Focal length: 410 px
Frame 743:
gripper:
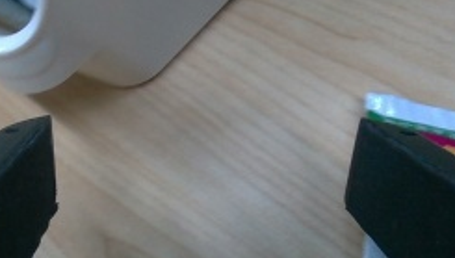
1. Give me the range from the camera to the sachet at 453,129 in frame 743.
Estimated at 14.9 centimeters.
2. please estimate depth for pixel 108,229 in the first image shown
12.6 centimeters from the camera.
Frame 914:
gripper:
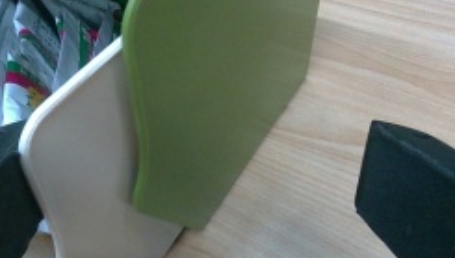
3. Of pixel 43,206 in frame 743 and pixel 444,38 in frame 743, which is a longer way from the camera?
Pixel 444,38 in frame 743 lies farther out.
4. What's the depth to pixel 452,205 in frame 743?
Around 7.3 centimeters.
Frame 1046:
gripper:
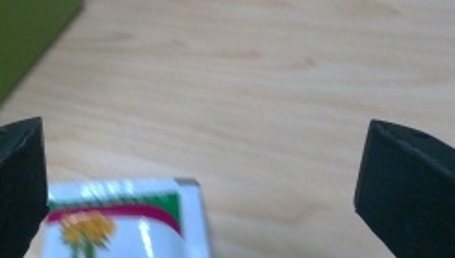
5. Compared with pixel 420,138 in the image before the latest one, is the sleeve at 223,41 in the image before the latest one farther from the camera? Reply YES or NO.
YES
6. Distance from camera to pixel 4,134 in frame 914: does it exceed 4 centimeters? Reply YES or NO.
YES
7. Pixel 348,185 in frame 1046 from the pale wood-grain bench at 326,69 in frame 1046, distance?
I get 7.9 centimeters.
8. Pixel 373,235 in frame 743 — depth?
It's 9.3 centimeters away.
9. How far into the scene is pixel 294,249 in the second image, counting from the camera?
I'd say 18.2 centimeters.
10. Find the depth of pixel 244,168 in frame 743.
Close to 14.3 centimeters.
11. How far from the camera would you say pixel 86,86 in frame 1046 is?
Close to 23.4 centimeters.
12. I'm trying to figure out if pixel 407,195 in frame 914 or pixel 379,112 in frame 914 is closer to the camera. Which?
Pixel 407,195 in frame 914, it seems.
